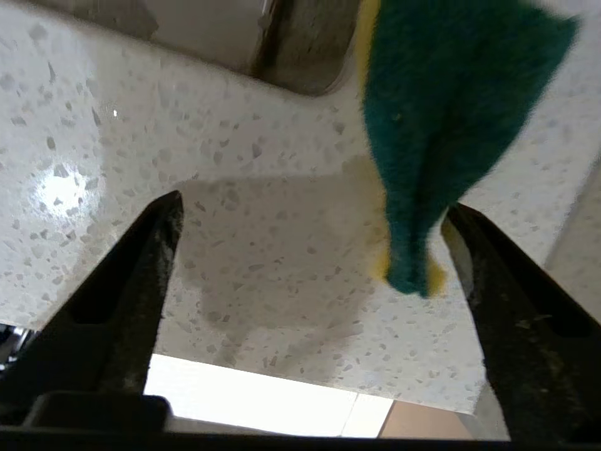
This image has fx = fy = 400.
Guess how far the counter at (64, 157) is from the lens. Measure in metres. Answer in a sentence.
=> The counter at (64, 157) sits 0.122 metres from the camera.
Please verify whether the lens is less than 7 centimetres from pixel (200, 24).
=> No
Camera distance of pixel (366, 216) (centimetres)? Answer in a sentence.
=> Measured from the camera, pixel (366, 216) is 14.6 centimetres away.
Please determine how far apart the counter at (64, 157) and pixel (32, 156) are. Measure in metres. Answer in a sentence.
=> The estimated distance from pixel (32, 156) to the counter at (64, 157) is 0.009 metres.
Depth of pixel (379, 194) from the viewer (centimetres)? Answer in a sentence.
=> The depth of pixel (379, 194) is 14.5 centimetres.
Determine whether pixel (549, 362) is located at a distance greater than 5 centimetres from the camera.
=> Yes
